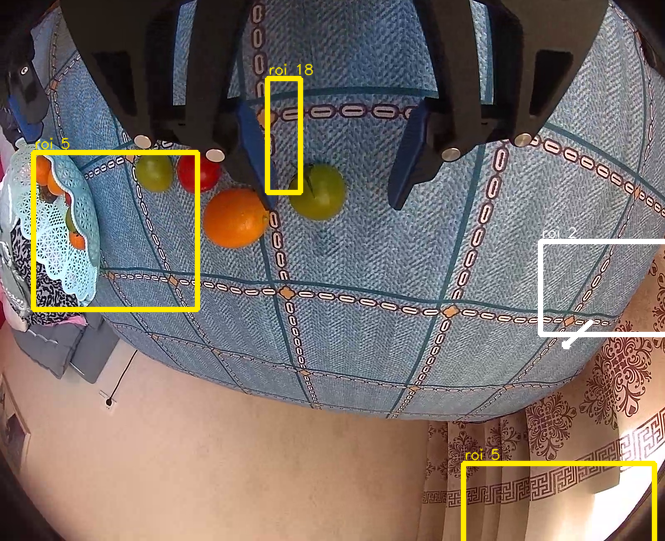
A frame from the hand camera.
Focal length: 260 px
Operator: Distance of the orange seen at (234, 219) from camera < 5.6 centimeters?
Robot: Nope.
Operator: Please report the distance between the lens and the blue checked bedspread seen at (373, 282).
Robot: 17.9 centimeters.
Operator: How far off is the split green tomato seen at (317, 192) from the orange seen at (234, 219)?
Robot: 5.0 centimeters.
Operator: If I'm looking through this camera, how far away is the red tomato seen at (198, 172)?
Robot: 12.6 centimeters.
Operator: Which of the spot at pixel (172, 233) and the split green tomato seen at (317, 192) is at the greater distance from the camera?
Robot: The spot at pixel (172, 233).
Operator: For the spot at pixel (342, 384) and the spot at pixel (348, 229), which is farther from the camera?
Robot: The spot at pixel (342, 384).
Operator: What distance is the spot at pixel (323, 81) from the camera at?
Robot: 10.4 centimeters.
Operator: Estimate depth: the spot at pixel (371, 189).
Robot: 13.6 centimeters.
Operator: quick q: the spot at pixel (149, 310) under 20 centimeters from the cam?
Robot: Nope.
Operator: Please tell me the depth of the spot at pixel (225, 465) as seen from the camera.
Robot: 73.0 centimeters.
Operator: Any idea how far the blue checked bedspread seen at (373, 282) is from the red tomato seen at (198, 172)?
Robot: 13.5 centimeters.
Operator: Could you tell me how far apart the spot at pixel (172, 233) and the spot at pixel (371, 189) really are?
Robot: 16.9 centimeters.
